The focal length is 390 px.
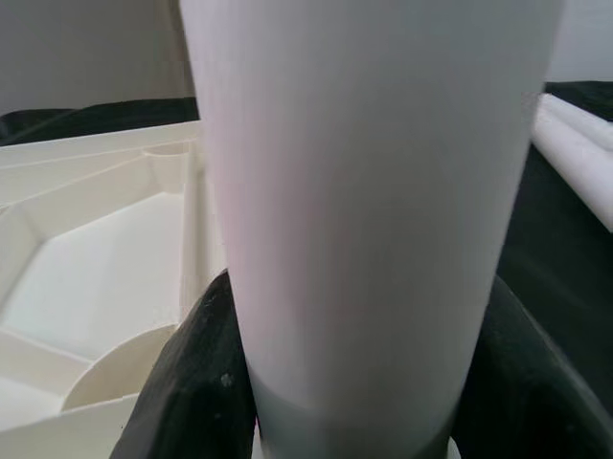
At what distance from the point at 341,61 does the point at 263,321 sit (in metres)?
0.035

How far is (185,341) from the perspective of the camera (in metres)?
0.061

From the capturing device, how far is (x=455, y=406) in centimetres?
6.1

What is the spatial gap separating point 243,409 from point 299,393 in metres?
0.011

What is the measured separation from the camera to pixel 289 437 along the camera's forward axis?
0.202 ft

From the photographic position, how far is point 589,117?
0.300 meters

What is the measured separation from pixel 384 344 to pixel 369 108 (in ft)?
0.101

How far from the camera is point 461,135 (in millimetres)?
49

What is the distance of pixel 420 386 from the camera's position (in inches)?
2.16

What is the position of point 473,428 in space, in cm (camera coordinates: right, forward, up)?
(2.6, 6.0, -3.2)

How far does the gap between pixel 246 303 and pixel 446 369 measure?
0.030 m

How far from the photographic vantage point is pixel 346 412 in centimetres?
5.6

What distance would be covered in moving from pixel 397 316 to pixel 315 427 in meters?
0.022

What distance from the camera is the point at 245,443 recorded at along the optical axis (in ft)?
0.203

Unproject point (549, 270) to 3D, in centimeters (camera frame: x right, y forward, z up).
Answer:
(11.1, 17.7, -2.3)

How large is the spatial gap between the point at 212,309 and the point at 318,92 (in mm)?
39

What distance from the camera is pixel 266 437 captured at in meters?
0.065

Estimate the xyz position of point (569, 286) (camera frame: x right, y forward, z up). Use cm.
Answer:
(11.3, 16.7, -2.8)
